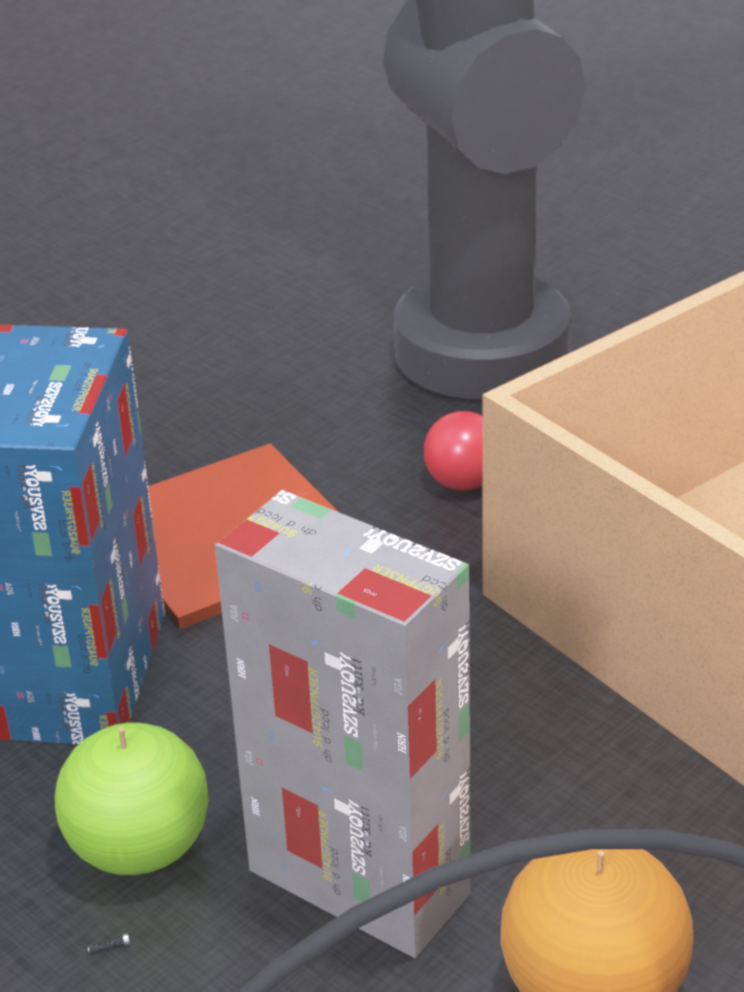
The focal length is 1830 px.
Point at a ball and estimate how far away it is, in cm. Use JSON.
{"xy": [456, 450], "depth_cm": 96.9}
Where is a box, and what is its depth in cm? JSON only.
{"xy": [349, 709], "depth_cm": 67.8}
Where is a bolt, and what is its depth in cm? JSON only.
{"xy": [109, 944], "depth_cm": 74.6}
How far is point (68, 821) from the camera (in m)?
0.76
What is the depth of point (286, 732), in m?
0.71
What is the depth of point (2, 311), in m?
1.17
